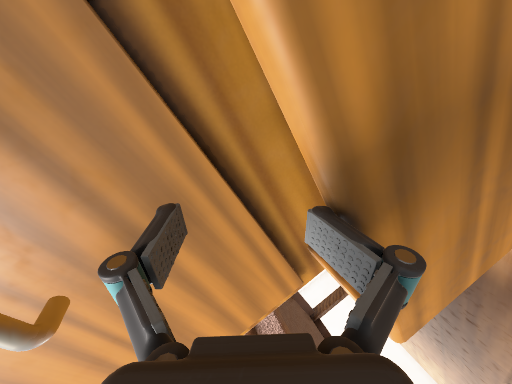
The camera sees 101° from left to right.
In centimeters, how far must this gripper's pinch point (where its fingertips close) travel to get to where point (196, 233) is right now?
13.5

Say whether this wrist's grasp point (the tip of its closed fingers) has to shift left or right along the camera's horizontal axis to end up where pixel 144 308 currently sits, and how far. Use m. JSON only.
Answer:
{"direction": "left", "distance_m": 0.038}

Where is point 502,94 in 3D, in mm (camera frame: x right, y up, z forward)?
(140, 56, 119)

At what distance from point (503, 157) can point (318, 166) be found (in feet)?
0.51

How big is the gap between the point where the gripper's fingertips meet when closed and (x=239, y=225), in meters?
0.13

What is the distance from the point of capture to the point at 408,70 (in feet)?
0.29

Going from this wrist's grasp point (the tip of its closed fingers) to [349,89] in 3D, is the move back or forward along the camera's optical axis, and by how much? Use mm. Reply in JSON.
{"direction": "back", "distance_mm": 54}

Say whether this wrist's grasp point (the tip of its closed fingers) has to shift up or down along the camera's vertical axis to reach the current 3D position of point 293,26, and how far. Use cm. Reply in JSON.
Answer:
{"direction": "up", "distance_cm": 6.8}

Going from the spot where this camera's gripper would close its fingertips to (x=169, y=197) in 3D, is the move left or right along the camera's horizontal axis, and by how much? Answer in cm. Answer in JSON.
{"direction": "left", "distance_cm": 8.9}

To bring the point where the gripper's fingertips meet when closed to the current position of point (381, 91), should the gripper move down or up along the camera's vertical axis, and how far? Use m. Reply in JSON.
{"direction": "up", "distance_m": 0.058}

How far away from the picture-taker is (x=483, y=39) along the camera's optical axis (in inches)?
3.84

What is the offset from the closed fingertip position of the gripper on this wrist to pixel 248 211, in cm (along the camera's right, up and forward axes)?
(-0.8, -0.9, 12.7)

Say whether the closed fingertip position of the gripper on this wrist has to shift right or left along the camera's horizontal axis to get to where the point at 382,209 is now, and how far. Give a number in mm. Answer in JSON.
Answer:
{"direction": "right", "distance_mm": 73}

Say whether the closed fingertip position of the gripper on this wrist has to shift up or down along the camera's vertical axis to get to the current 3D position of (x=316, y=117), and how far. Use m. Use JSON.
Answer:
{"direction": "up", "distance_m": 0.045}

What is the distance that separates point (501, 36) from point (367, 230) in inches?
4.46

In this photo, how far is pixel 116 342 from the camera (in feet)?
0.87

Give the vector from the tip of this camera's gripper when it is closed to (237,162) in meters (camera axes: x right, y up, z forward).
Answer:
(-0.021, 0.051, 0.114)

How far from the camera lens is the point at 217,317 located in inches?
12.39

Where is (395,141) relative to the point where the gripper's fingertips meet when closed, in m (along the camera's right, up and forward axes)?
(0.069, 0.041, -0.033)

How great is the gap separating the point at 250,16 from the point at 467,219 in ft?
0.69
